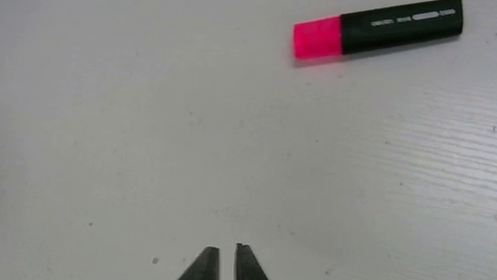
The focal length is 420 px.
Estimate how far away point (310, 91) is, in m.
0.28
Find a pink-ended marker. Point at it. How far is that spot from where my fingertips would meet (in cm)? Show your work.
Where the fingertips would meet: at (228, 255), depth ≈ 14.9 cm
Pink-ended marker: at (406, 24), depth ≈ 25.3 cm
Forward = object depth − fingertip depth = 25.3 − 14.9 = 10.4 cm
Right of the fingertips ≈ 10.6 cm
Down from the fingertips ≈ -12.8 cm
Distance = √(forward² + right² + down²) = √(10.4² + 10.6² + (-12.8)²) = 19.6 cm
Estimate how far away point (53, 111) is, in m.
0.37
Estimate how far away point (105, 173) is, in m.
0.34
